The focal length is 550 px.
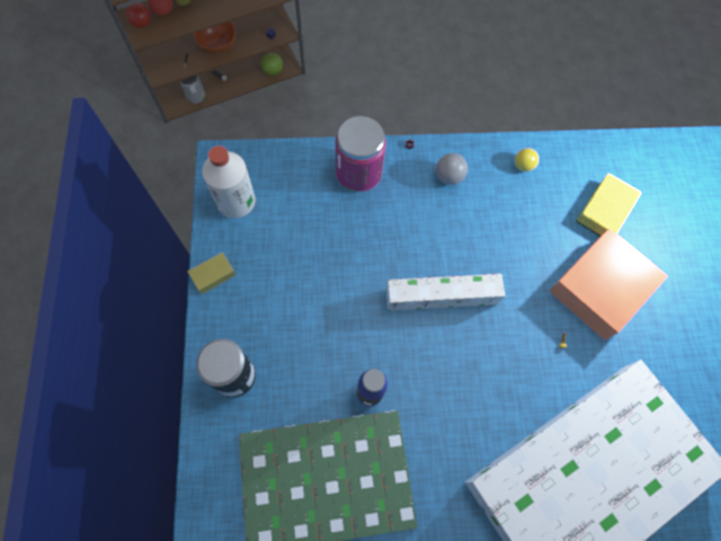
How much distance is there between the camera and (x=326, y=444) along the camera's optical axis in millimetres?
838

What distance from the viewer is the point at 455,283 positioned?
0.899 meters

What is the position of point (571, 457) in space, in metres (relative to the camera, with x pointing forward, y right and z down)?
(0.801, 0.307, 0.271)

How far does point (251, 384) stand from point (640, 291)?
2.120 ft

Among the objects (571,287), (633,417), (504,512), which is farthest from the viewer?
(571,287)

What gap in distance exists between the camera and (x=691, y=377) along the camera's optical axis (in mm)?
904

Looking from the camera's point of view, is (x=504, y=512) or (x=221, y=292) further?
(x=221, y=292)

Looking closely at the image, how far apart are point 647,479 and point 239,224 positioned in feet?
2.483

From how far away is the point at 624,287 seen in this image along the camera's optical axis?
903mm

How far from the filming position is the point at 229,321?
0.912 metres

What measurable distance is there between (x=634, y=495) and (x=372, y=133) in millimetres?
673

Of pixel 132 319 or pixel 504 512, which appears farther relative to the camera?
pixel 132 319

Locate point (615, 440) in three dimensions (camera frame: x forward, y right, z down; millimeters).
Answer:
(811, 376, 250)

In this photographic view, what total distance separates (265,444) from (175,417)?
618 mm

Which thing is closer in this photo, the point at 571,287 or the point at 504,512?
the point at 504,512

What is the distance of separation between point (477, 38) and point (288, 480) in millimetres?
1973

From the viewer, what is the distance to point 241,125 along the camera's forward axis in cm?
204.7

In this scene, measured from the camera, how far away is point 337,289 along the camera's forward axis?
93.9 cm

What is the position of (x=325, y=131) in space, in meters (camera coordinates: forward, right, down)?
(2.050, -0.132, -0.518)

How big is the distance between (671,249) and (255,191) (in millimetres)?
757

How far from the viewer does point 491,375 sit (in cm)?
89.4

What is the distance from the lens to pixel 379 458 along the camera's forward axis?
2.734 feet

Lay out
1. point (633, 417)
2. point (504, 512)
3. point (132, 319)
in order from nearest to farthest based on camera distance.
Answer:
point (504, 512)
point (633, 417)
point (132, 319)
